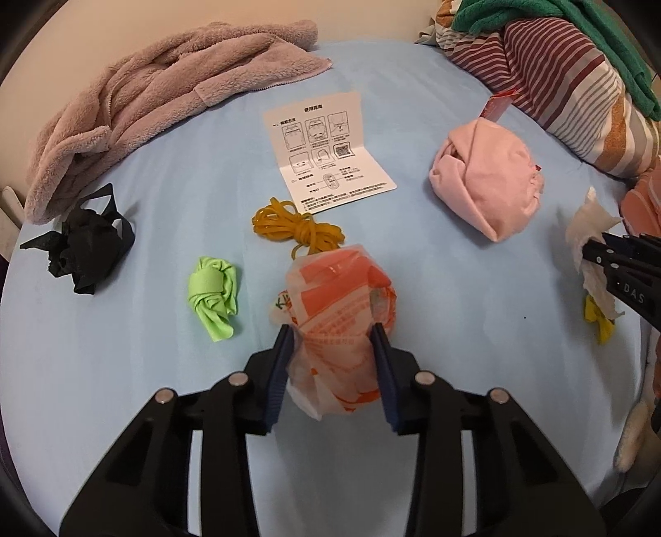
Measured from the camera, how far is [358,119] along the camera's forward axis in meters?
0.21

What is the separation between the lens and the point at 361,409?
0.14 m

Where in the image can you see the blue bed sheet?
(124, 372)

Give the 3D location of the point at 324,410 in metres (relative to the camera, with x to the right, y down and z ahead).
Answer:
(-0.004, 0.067, 0.106)

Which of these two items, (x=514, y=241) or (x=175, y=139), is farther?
(x=175, y=139)

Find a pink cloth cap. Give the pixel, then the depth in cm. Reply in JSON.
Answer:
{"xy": [488, 182], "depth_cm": 14.6}

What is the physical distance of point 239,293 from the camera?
17.1cm

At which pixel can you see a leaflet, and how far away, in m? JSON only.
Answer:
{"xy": [326, 153], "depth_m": 0.227}

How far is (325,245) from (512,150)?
161 mm

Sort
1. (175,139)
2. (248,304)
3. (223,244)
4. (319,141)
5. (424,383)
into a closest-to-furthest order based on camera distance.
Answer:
(424,383) → (248,304) → (223,244) → (319,141) → (175,139)

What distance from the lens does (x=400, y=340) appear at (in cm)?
15.3

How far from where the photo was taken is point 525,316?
5.96 inches

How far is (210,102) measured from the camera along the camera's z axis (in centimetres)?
27.8

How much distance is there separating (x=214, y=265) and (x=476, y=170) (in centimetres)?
19.3

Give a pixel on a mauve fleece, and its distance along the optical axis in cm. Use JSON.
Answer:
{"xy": [157, 103], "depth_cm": 27.2}

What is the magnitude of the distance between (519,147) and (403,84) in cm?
25.2

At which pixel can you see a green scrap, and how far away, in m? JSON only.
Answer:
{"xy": [213, 293], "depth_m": 0.149}

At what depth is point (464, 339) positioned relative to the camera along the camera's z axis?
0.492 ft

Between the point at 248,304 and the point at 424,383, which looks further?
the point at 248,304

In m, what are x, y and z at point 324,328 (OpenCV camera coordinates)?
(-0.003, 0.025, 0.104)

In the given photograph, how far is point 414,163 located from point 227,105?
0.29 metres

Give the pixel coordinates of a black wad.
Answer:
[83, 248]

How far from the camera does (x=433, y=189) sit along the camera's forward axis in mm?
205
